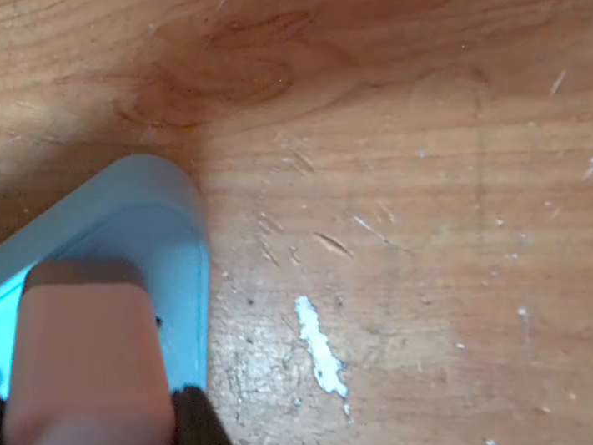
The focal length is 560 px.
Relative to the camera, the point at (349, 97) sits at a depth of 0.15 meters.
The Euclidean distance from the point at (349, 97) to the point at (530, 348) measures 0.07 meters.
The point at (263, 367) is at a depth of 0.17 meters.
